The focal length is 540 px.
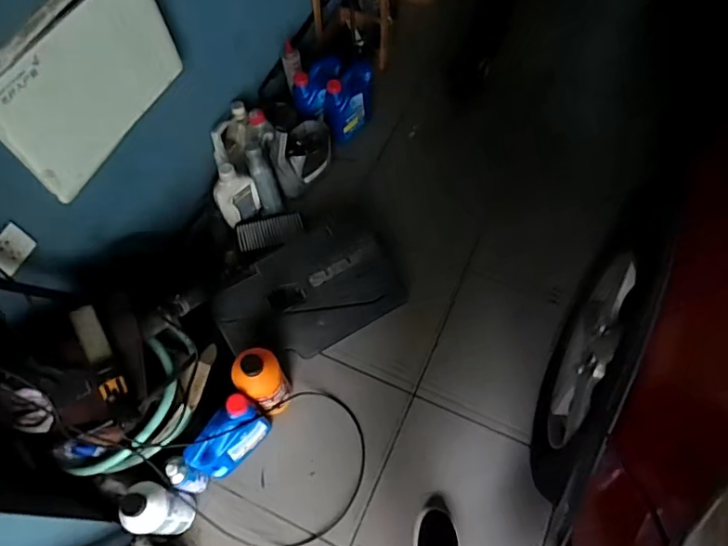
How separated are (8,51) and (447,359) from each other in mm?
1098

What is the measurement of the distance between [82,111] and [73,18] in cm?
17.1

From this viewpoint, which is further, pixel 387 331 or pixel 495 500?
pixel 387 331

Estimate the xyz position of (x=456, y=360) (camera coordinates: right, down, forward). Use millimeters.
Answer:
(235, 223, 1375)

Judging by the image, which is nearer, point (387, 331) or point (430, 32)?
point (387, 331)

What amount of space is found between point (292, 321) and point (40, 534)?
680mm

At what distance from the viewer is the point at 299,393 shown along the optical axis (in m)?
1.370

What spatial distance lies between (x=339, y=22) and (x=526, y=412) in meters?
1.364

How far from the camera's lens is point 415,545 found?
1.217 m

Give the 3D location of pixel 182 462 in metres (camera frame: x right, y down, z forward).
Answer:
(-0.393, 0.412, 1.173)

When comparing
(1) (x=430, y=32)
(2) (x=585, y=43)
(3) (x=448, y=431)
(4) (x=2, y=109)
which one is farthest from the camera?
(2) (x=585, y=43)

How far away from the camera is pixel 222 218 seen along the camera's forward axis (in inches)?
60.53

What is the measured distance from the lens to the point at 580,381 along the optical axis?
1.109 m

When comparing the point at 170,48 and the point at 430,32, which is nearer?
the point at 170,48

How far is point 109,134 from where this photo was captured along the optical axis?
1.119 m

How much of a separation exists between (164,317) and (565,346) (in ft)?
3.034

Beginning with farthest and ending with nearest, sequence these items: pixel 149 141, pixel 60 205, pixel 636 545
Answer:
pixel 149 141
pixel 60 205
pixel 636 545

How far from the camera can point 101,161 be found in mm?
1129

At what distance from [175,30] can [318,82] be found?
19.60 inches

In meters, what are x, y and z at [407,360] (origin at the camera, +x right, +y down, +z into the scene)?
(0.112, 0.227, 1.400)

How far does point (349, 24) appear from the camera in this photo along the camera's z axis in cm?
181.4

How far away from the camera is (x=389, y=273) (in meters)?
1.439

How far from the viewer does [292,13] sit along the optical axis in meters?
1.615
